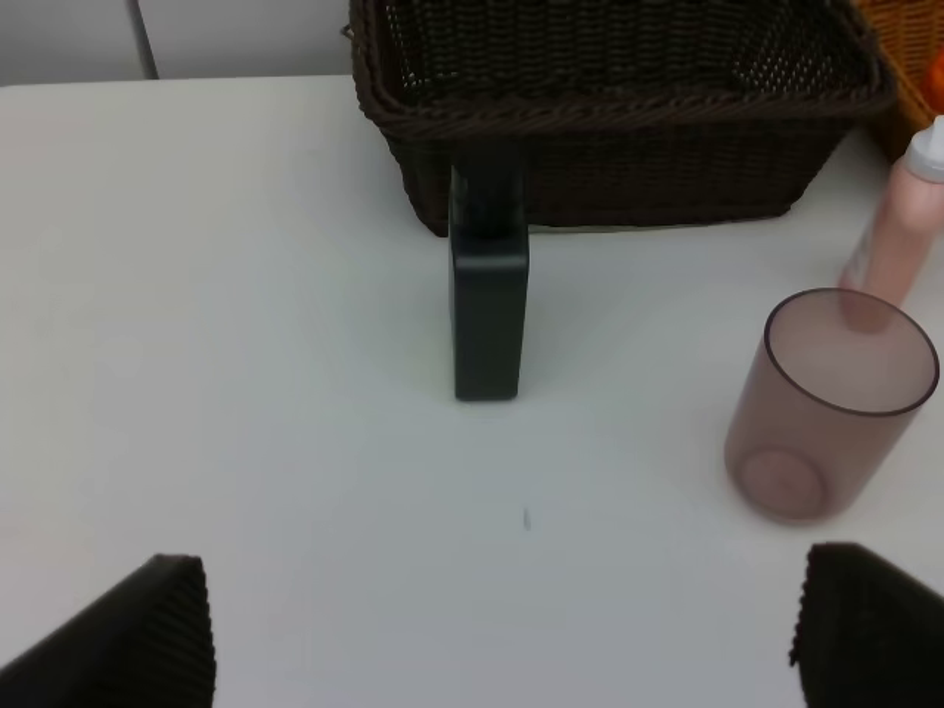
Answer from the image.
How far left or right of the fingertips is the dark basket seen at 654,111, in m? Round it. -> Right 0.09 m
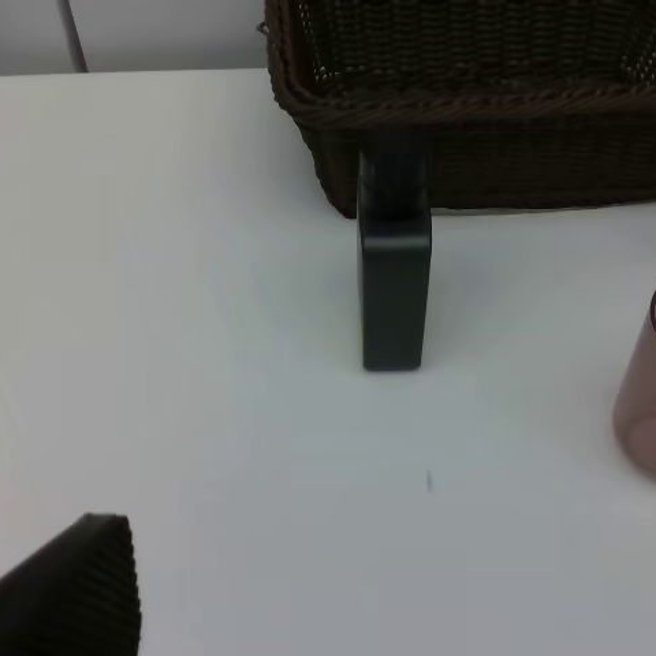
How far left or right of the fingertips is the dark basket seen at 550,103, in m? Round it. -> Right 0.09 m
